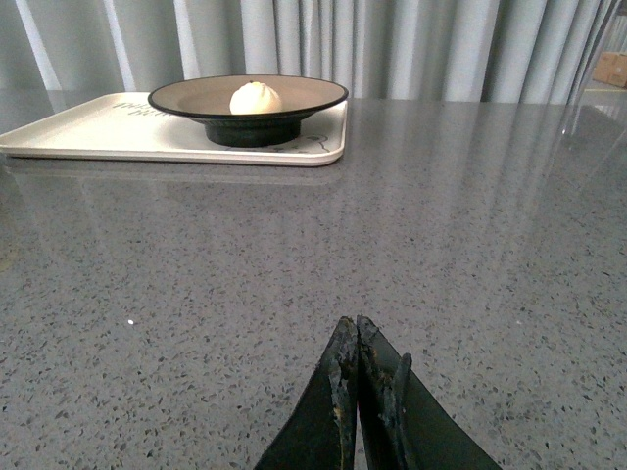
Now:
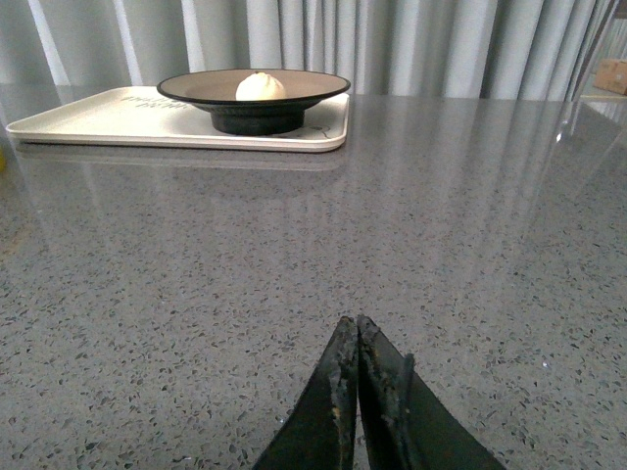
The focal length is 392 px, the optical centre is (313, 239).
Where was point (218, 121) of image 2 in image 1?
[213, 133]
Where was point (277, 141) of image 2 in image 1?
[273, 155]
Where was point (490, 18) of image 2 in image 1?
[491, 19]
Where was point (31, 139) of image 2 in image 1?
[19, 154]
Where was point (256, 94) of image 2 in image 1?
[250, 106]
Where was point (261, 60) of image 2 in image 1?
[256, 64]
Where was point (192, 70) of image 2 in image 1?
[186, 74]
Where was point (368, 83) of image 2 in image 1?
[367, 86]
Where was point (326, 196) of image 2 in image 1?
[324, 217]
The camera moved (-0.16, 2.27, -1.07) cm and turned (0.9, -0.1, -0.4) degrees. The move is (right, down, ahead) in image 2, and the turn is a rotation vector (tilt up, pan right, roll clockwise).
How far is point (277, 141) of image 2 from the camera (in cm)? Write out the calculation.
In image 1: (273, 155)
Lens distortion: small
Without the rotation = (273, 155) rotated by (-0.9, 0.1, 0.4) degrees = (274, 161)
Shift in y = 161 − 141 = 20 px
Pixels from centre = 161 − 239 = -78 px
Depth = (focal length × move down − pixels from centre × move ahead) ÷ shift = (392 × 2.27 − (-78) × (-1.07)) ÷ 20 = (889.84 − 83.46) ÷ 20 = 806.38 ÷ 20 = 40.3 cm
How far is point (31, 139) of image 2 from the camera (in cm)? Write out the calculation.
In image 1: (19, 154)
Lens distortion: small
Without the rotation = (19, 154) rotated by (-0.9, 0.1, 0.4) degrees = (22, 158)
Shift in y = 158 − 139 = 19 px
Pixels from centre = 158 − 239 = -81 px
Depth = (focal length × move down − pixels from centre × move ahead) ÷ shift = (392 × 2.27 − (-81) × (-1.07)) ÷ 19 = (889.84 − 86.67) ÷ 19 = 803.17 ÷ 19 = 42.3 cm
